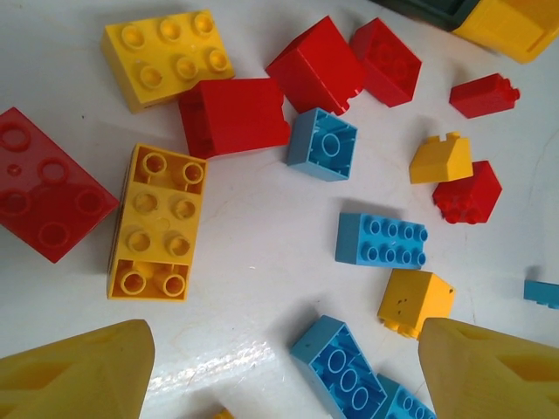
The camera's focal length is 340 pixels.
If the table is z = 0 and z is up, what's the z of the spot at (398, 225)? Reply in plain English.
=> Measured up from the table, the spot at (398, 225) is at 1.9 cm.
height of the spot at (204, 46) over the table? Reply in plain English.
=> The spot at (204, 46) is 1.9 cm above the table.
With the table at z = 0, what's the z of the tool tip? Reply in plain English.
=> The fingertips are 8.8 cm off the table.
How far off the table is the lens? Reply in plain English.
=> The lens's height over the table is 16.7 cm.
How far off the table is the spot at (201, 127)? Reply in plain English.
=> Measured up from the table, the spot at (201, 127) is at 1.8 cm.
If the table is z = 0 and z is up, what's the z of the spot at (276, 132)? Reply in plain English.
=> Relative to the table, the height of the spot at (276, 132) is 3.1 cm.
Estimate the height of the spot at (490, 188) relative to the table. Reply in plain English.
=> Relative to the table, the height of the spot at (490, 188) is 3.1 cm.
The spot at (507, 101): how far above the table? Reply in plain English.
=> Relative to the table, the height of the spot at (507, 101) is 3.8 cm.
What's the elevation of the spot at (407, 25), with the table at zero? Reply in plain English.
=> Relative to the table, the height of the spot at (407, 25) is 0.0 cm.
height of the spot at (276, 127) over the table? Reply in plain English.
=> Relative to the table, the height of the spot at (276, 127) is 3.1 cm.
